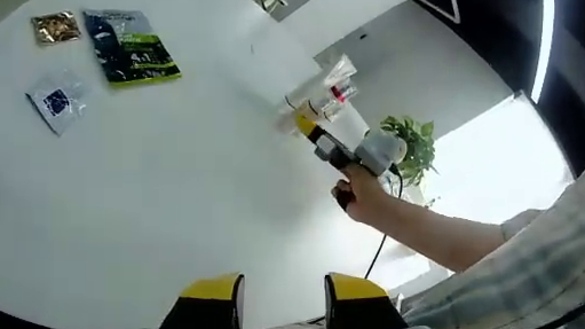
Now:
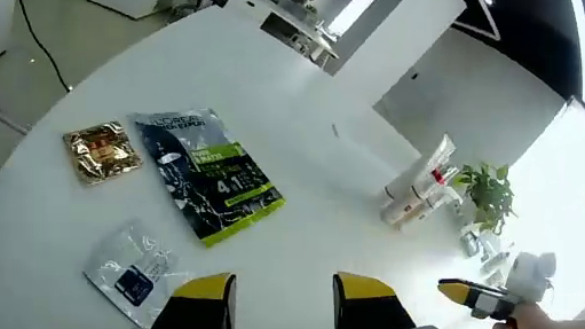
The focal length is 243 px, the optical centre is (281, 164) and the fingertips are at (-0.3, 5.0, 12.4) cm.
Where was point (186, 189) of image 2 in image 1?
[108, 54]
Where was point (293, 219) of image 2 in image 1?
[188, 90]
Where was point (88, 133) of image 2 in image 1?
[49, 17]
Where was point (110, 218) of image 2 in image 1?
[52, 65]
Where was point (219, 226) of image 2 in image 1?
[125, 78]
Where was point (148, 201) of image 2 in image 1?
[80, 58]
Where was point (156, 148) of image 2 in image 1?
[94, 29]
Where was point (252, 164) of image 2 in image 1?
[162, 49]
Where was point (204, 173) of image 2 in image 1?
[123, 47]
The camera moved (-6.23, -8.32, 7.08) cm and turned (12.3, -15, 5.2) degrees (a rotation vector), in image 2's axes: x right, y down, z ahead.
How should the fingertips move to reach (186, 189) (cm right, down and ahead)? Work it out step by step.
Same point in image 1: (108, 54)
Lens distortion: too large to triangulate
Estimated depth ≈ 20.6 cm
Right of the camera ≈ -8.5 cm
Down from the camera ≈ 2.3 cm
Offset = (right, down, depth) - fingertips = (-8.5, 2.3, 20.6) - (-0.3, 5.0, 12.4) = (-8.2, -2.7, 8.2) cm
Between the fingers? no
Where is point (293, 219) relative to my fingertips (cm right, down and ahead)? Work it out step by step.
Same point in image 1: (188, 90)
Lens distortion: too large to triangulate
Estimated depth ≈ 27.0 cm
Right of the camera = (x - centre x) × depth / focal length = (293 - 281) × 27.0 / 243 = 1.3 cm
Down from the camera = (y - centre y) × depth / focal length = (219 - 164) × 27.0 / 243 = 6.1 cm
Offset = (right, down, depth) - fingertips = (1.3, 6.1, 27.0) - (-0.3, 5.0, 12.4) = (1.6, 1.1, 14.6) cm
Between the fingers? no
